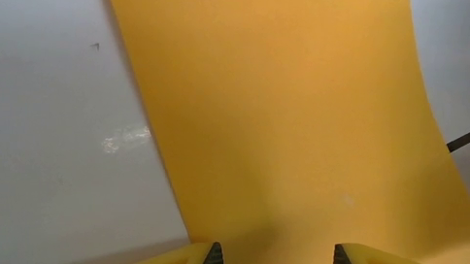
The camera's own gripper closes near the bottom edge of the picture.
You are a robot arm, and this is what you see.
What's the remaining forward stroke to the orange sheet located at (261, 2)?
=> The orange sheet located at (261, 2) is 3.7 cm ahead.
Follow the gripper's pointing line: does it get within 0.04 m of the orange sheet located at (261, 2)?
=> no
